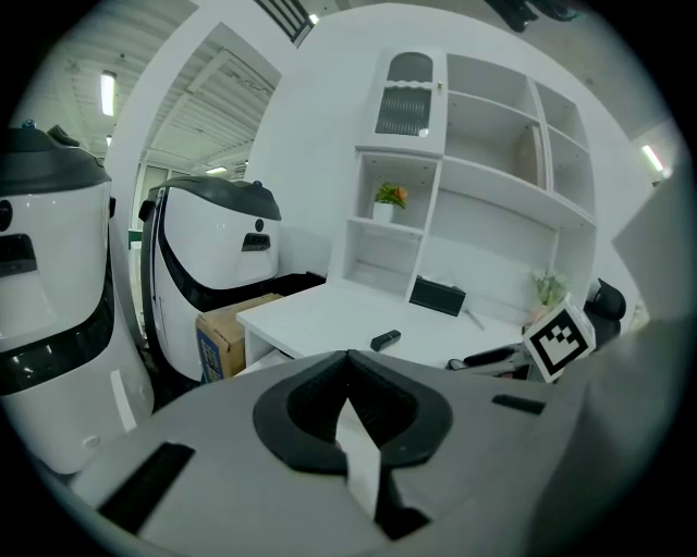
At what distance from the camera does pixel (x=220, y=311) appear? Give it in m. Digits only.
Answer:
0.365
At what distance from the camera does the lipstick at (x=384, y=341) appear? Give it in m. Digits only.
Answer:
0.270
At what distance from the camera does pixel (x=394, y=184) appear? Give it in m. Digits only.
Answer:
0.681
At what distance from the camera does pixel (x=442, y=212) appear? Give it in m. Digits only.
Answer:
0.638
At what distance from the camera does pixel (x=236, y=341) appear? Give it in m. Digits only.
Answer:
0.294
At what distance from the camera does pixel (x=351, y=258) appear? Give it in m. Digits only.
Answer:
0.699
